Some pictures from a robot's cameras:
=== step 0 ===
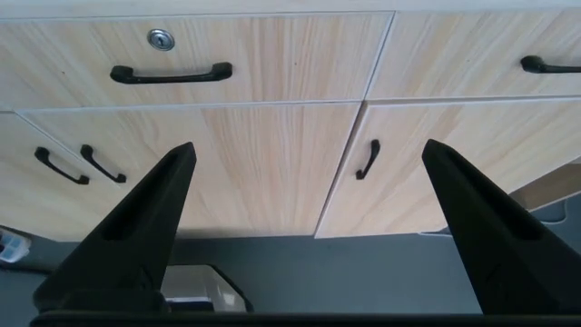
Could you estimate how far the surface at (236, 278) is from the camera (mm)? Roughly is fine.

It's roughly 1012 mm from the lens.

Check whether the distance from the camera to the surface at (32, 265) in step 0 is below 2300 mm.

yes

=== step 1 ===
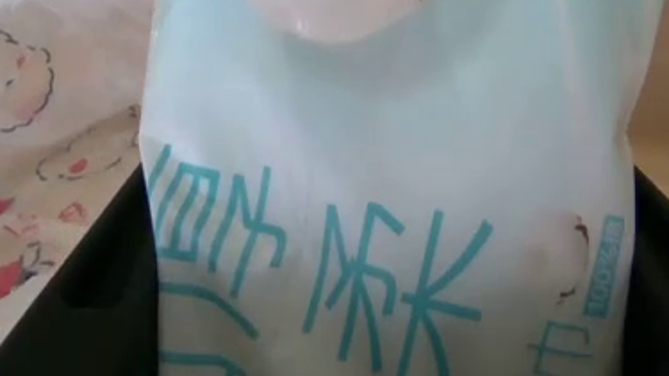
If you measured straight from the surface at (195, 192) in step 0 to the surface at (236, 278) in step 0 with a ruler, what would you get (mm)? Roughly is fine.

Just about 517 mm.

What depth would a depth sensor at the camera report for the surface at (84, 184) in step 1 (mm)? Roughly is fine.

It's roughly 321 mm from the lens.

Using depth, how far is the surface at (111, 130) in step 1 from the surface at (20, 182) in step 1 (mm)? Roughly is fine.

The distance is about 58 mm.

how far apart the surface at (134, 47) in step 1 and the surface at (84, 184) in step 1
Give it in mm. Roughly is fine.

Approximately 97 mm.

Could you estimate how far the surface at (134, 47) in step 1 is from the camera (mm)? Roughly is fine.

Approximately 362 mm.

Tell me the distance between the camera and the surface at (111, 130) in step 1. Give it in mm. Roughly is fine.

I'd estimate 350 mm.

